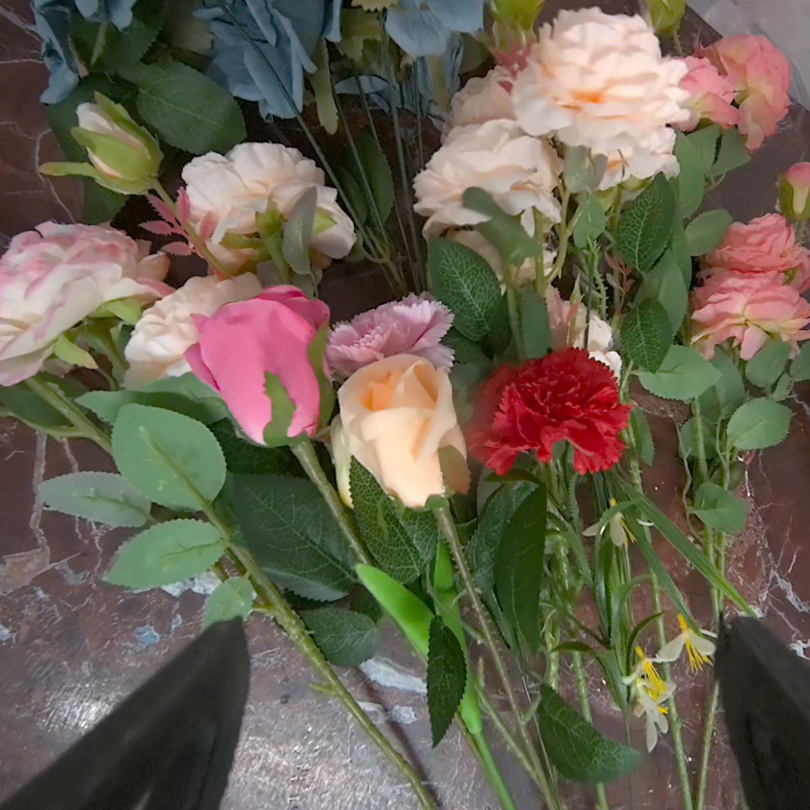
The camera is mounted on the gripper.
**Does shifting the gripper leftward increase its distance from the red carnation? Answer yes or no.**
Yes

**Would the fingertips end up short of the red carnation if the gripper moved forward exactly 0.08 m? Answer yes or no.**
Yes

